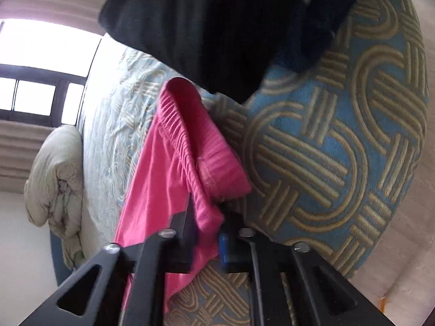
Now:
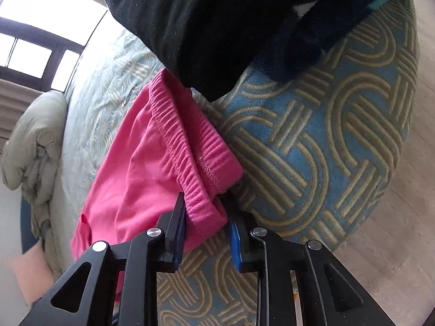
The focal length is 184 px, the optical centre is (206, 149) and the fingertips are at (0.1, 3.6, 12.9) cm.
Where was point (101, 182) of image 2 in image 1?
[131, 208]
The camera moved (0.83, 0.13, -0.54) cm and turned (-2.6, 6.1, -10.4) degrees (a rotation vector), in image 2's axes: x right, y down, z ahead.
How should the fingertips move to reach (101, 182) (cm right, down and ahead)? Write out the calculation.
In image 1: (131, 208)
Lens distortion: too large to triangulate
Estimated depth ≈ 22.0 cm
Right of the camera ≈ -14.4 cm
Down from the camera ≈ 4.6 cm
From the fingertips = (right, down, depth) − fingertips = (-14.4, 4.6, 22.0) − (0.1, 3.6, 12.9) = (-14.5, 1.0, 9.1) cm
Between the fingers? no
